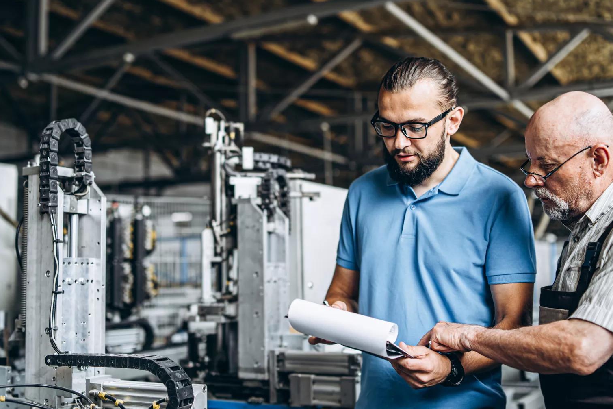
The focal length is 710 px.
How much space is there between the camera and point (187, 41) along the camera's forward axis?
19.9 ft

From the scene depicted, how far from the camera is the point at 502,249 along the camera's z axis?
1851 mm

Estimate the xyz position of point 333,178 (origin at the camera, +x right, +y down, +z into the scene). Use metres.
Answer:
(0.53, -0.51, 13.99)

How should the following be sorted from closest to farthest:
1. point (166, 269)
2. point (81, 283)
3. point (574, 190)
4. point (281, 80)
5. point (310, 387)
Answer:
point (574, 190) → point (81, 283) → point (310, 387) → point (166, 269) → point (281, 80)

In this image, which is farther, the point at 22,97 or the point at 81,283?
the point at 22,97

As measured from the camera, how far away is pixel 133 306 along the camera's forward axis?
5.44 meters

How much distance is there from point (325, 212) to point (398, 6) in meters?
3.02

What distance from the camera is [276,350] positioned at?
3389 millimetres

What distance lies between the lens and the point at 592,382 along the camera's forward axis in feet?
5.21

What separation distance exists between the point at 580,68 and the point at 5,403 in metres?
8.17

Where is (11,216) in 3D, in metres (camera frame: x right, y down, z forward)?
(-2.21, 0.09, 5.31)

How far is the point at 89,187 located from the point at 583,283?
1619mm

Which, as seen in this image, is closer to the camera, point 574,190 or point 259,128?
point 574,190

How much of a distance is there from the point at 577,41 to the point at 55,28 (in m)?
5.49

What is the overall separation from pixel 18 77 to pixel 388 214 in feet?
17.7

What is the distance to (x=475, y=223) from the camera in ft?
6.19

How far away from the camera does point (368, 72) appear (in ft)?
31.2

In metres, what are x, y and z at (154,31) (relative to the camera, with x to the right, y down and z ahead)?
(-1.68, -1.91, 7.84)

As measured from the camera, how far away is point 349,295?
7.16ft

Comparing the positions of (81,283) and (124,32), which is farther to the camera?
(124,32)

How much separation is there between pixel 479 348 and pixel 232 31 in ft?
15.3

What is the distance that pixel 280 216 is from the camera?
3568mm

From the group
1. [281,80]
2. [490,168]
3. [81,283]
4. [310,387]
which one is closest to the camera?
[490,168]
